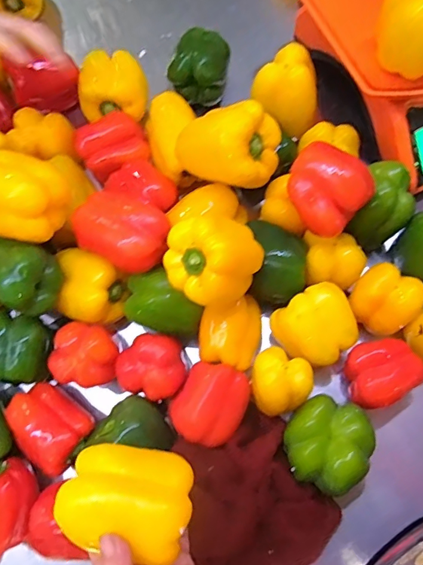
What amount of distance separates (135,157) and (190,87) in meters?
0.13

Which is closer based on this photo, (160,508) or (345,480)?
(160,508)

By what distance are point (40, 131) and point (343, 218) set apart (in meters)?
0.38

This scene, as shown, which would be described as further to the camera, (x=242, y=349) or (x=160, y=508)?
(x=242, y=349)

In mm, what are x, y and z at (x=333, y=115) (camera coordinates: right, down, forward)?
(178, -242, 665)

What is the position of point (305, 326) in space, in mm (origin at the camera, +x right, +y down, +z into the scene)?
(101, 48, 479)

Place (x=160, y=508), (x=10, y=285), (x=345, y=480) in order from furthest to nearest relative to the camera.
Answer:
(x=10, y=285) > (x=345, y=480) > (x=160, y=508)

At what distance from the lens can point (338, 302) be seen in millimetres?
481

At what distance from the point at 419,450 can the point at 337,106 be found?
0.55 metres

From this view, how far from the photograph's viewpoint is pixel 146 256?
486mm

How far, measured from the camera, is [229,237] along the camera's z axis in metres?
0.45

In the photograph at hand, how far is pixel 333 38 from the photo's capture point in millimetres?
536

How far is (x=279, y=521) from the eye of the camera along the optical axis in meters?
0.47

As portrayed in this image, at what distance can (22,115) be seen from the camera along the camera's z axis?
578mm

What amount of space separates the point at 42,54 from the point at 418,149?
0.43 m

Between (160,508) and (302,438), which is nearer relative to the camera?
(160,508)

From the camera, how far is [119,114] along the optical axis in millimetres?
608

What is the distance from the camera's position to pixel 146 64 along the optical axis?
70.4cm

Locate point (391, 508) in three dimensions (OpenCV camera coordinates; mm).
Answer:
(281, 352, 671)

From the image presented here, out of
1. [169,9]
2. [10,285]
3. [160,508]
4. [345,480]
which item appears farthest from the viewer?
[169,9]

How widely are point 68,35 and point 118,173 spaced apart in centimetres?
29.9

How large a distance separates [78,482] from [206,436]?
0.489 feet

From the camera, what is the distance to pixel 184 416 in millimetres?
469
